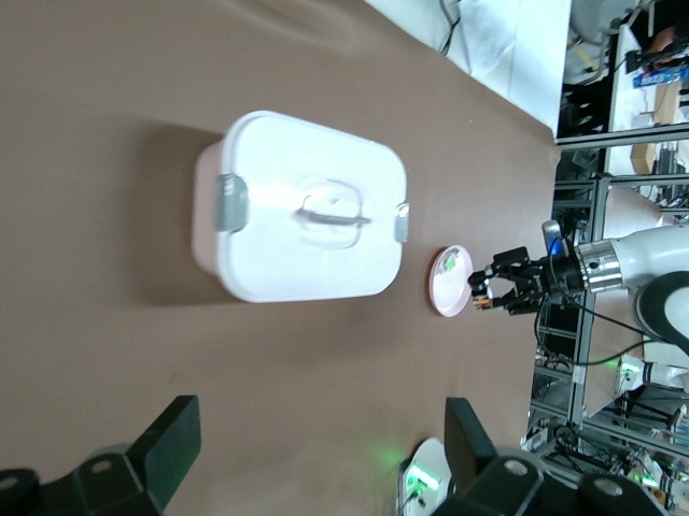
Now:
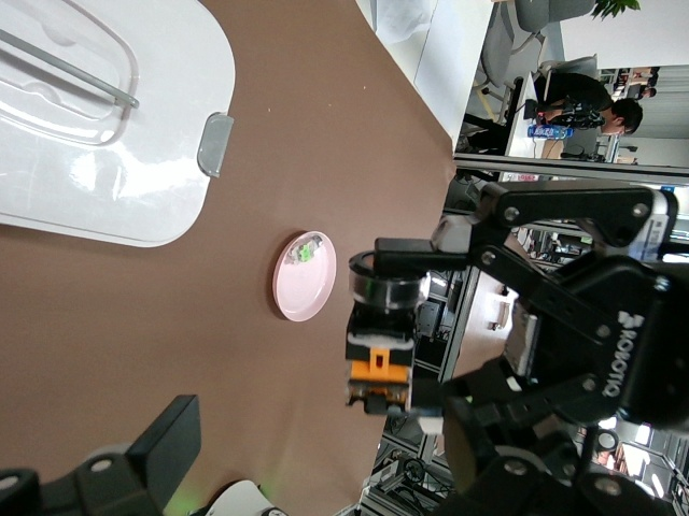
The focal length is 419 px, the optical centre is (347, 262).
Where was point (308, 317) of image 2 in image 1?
[457, 312]
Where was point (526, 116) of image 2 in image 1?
[629, 70]
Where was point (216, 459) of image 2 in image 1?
[411, 423]
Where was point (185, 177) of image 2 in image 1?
[390, 249]
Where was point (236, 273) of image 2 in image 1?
[405, 290]
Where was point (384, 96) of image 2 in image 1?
[486, 120]
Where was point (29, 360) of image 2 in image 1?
[310, 367]
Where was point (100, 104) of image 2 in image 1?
[349, 225]
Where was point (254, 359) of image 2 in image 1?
[425, 349]
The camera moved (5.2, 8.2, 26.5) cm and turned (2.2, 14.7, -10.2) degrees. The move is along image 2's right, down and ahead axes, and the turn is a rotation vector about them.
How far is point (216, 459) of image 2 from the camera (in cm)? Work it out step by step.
Match in image 1: (411, 423)
Lens distortion: small
With the camera's turn undone = (411, 423) rotated by (-2.2, -14.7, 10.2) degrees = (272, 442)
Shift in x = 272 - 216 = 56 px
Pixels from centre = 272 - 347 = -75 px
Depth = (focal length * move right - pixels from centre * move ahead) / shift = (419 * 5.2 - (-75) * 26.5) / 56 = (2178.8 - (-1987.5)) / 56 = 4166.3 / 56 = 74.4 cm
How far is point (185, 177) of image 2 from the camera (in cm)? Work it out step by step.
Match in image 1: (390, 249)
Lens distortion: small
With the camera's turn undone = (390, 249) rotated by (-2.2, -14.7, 10.2) degrees = (283, 263)
Shift in x = 283 - 185 = 98 px
Pixels from centre = 283 - 347 = -64 px
Depth = (focal length * move right - pixels from centre * move ahead) / shift = (419 * 5.2 - (-64) * 26.5) / 98 = (2178.8 - (-1696)) / 98 = 3874.8 / 98 = 39.5 cm
